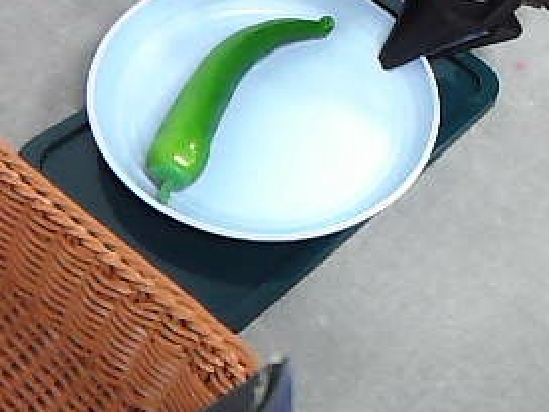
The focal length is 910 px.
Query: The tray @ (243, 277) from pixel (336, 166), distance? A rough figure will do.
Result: Roughly 0.09 meters in a straight line.
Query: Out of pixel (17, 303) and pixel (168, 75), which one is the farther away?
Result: pixel (168, 75)
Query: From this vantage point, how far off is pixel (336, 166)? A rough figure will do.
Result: Its depth is about 0.55 meters.
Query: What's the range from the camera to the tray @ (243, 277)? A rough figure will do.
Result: About 0.50 meters.
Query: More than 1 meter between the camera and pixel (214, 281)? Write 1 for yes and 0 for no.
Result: 0
